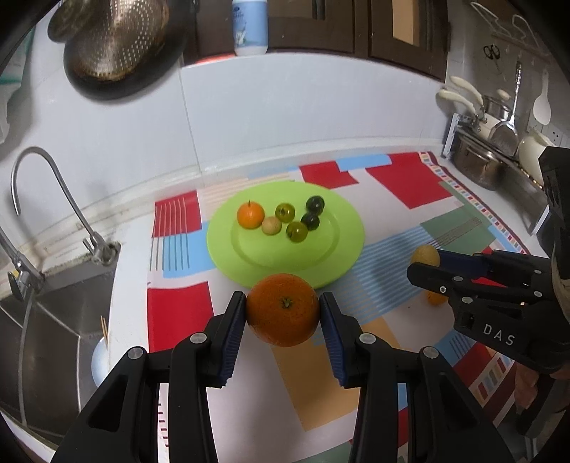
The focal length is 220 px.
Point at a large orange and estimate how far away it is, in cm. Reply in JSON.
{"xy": [281, 306], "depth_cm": 9.6}
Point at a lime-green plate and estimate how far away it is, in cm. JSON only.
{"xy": [246, 256], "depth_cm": 28.0}
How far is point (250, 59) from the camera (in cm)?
26.0
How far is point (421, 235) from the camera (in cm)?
30.2
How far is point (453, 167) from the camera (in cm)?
49.4
